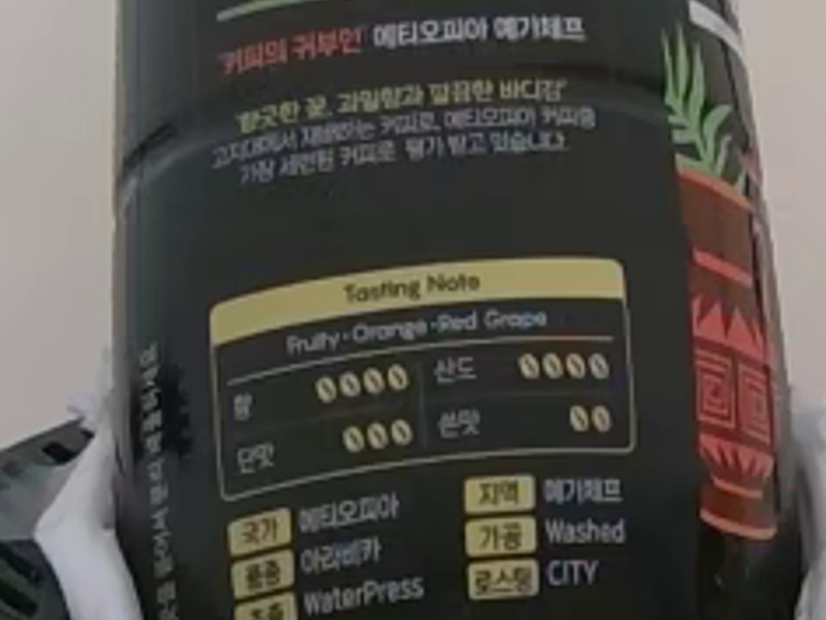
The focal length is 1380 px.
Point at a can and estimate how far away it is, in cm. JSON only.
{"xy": [456, 485], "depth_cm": 9.7}
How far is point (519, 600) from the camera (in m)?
0.096
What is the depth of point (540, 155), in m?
0.102
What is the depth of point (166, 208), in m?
0.106
